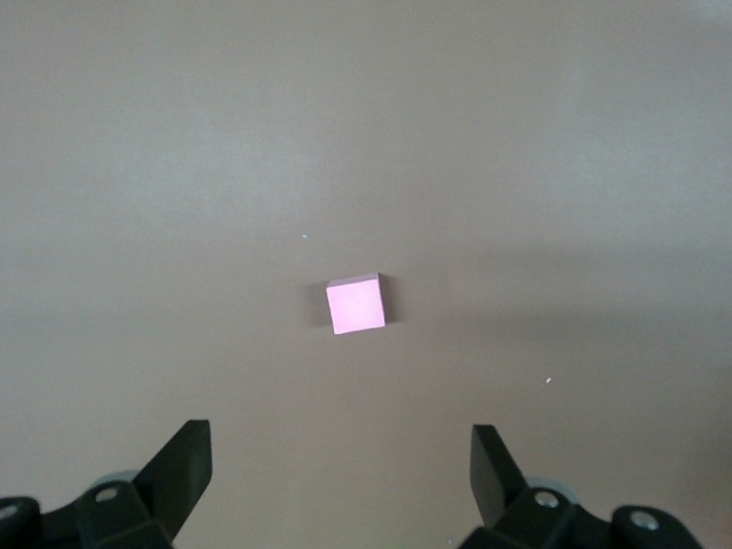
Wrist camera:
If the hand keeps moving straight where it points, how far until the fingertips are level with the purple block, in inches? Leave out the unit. 15.0
